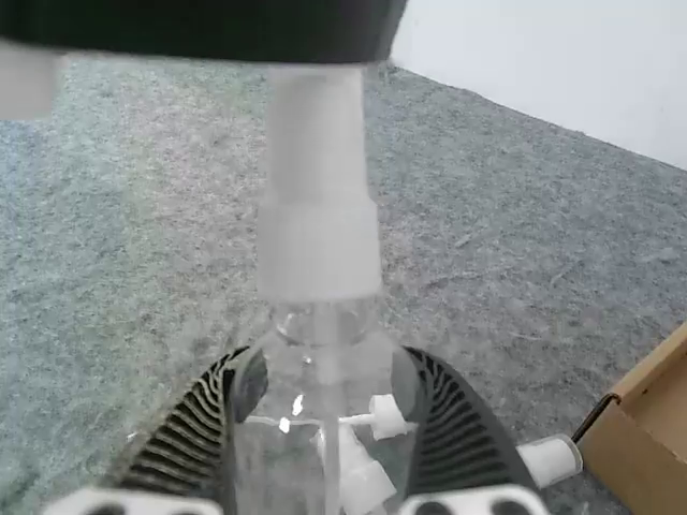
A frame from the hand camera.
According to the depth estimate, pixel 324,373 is 10 centimeters from the camera.
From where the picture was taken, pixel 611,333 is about 32 centimeters away.
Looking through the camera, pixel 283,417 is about 10 centimeters away.
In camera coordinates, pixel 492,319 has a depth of 33 centimeters.
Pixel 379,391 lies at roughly 10 centimeters from the camera.
